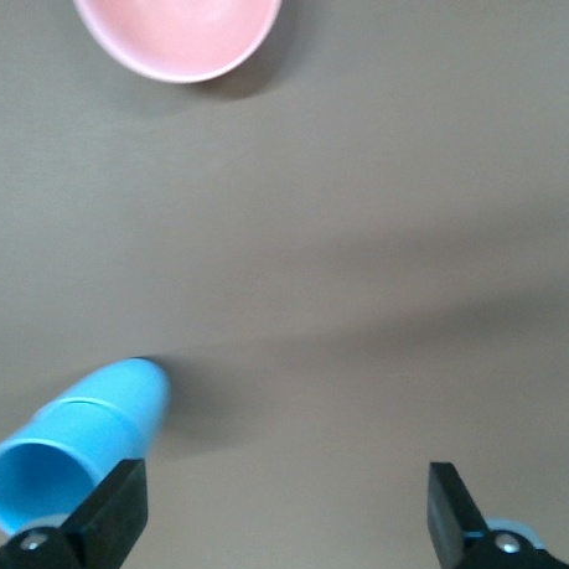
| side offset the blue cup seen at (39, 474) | Left 18 centimeters |
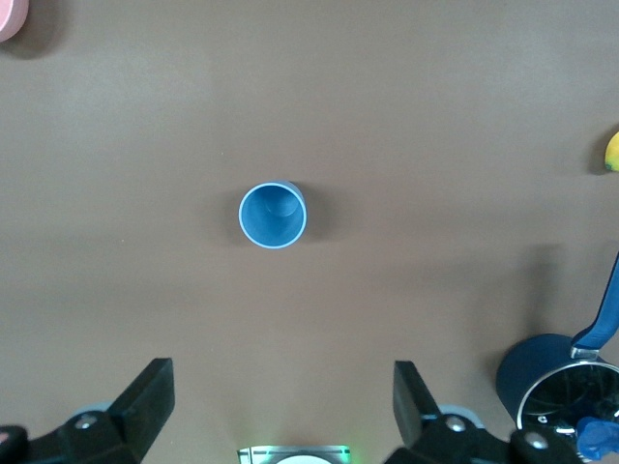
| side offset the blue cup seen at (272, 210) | Left 4 centimeters |
